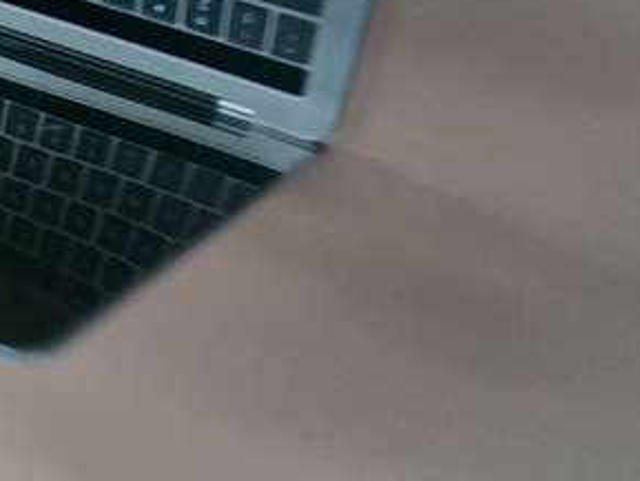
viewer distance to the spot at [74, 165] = 10.4 inches
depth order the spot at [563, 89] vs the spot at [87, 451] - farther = the spot at [87, 451]
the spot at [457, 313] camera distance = 14.5 inches
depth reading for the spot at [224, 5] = 13.1 inches
